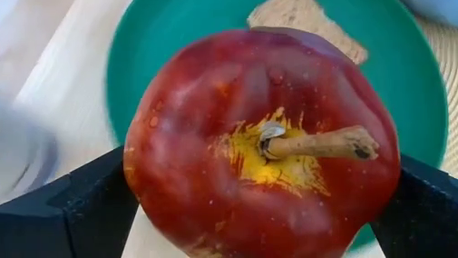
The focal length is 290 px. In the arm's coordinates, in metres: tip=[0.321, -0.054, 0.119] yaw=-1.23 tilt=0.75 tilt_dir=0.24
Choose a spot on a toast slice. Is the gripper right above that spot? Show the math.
Toast slice: pixel (292, 11)
Spot straight below the gripper: (244, 148)
Error right in the image ≈ 0.069 m
Error up in the image ≈ 0.153 m
Image right, in the arm's axes = (cos(yaw), sin(yaw)) = (cos(-1.23), sin(-1.23)) = (0.334, -0.942)
Image up, in the arm's axes = (-sin(yaw), cos(yaw)) = (0.942, 0.334)
Move = error right · image right + error up · image up = 0.069 · (0.334, -0.942) + 0.153 · (0.942, 0.334) = (0.167, -0.014) m
Goal = tip + move = (0.321, -0.054) + (0.167, -0.014) = (0.488, -0.068) m
Length of the move = √(0.167² + (-0.014)²) = 0.168 m
Lined up (within 0.02 m)? 0.168 ≥ 0.02, so no
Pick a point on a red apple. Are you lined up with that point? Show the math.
Red apple: pixel (246, 197)
Spot straight below the gripper: (244, 148)
Error right in the image ≈ -0.006 m
Error up in the image ≈ -0.019 m
Image right, in the arm's axes = (cos(yaw), sin(yaw)) = (cos(-1.23), sin(-1.23)) = (0.334, -0.942)
Image up, in the arm's axes = (-sin(yaw), cos(yaw)) = (0.942, 0.334)
Move = error right · image right + error up · image up = -0.006 · (0.334, -0.942) + (-0.019) · (0.942, 0.334) = (-0.020, -0.001) m
Goal = tip + move = (0.321, -0.054) + (-0.020, -0.001) = (0.301, -0.055) m
Length of the move = √((-0.020)² + (-0.001)²) = 0.02002 m
Lined up (within 0.02 m)? 0.02002 ≥ 0.02, so no
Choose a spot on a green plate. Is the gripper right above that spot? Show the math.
Green plate: pixel (198, 2)
Spot straight below the gripper: (244, 148)
Error right in the image ≈ -0.018 m
Error up in the image ≈ 0.158 m
Image right, in the arm's axes = (cos(yaw), sin(yaw)) = (cos(-1.23), sin(-1.23)) = (0.334, -0.942)
Image up, in the arm's axes = (-sin(yaw), cos(yaw)) = (0.942, 0.334)
Move = error right · image right + error up · image up = -0.018 · (0.334, -0.942) + 0.158 · (0.942, 0.334) = (0.143, 0.070) m
Goal = tip + move = (0.321, -0.054) + (0.143, 0.070) = (0.464, 0.016) m
Length of the move = √(0.143² + 0.070²) = 0.159 m
Lined up (within 0.02 m)? 0.159 ≥ 0.02, so no
